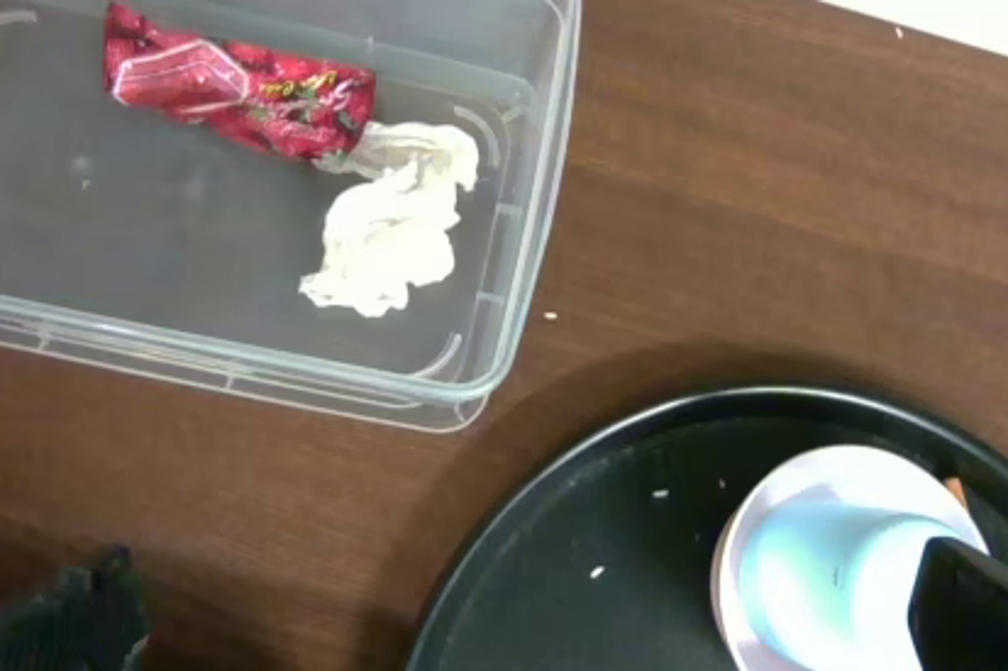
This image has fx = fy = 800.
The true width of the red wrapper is 4 cm.
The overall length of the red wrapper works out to 13 cm.
